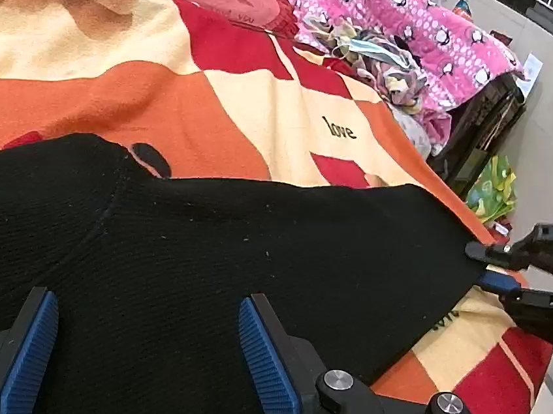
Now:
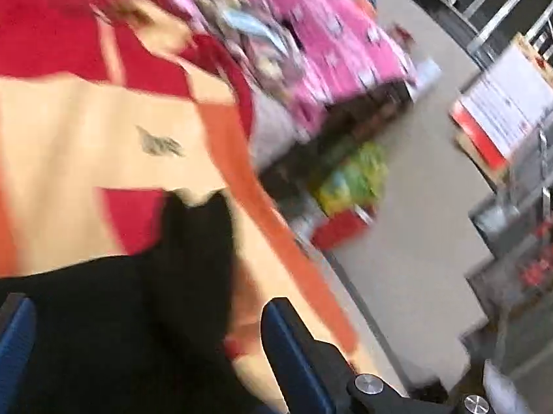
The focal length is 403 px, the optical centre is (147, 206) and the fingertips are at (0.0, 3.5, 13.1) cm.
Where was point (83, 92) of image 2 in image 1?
[275, 86]
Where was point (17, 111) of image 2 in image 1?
[232, 94]
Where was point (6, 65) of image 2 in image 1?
[210, 63]
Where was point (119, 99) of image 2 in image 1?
[301, 93]
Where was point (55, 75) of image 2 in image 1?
[251, 71]
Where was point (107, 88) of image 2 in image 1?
[290, 85]
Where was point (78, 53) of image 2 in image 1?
[262, 58]
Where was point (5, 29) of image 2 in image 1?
[202, 37]
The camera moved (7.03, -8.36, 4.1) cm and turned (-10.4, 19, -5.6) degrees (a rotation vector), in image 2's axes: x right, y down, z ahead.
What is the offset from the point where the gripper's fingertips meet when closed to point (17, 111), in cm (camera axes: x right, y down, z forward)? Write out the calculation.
Match in image 1: (232, 94)
Lens distortion: too large to triangulate
Estimated depth ~ 27.1 cm
Right of the camera ~ -9.2 cm
Down from the camera ~ -6.7 cm
Offset = (right, down, depth) - fingertips = (-9.2, -6.7, 27.1) - (0.0, 3.5, 13.1) = (-9.2, -10.2, 14.0) cm
Is that point where the fingertips would close? no
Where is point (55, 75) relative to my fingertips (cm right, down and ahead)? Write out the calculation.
Match in image 1: (251, 71)
Lens distortion: too large to triangulate
Estimated depth ~ 30.7 cm
Right of the camera ~ -7.4 cm
Down from the camera ~ -10.6 cm
Offset = (right, down, depth) - fingertips = (-7.4, -10.6, 30.7) - (0.0, 3.5, 13.1) = (-7.4, -14.1, 17.6) cm
Is that point where the fingertips would close? no
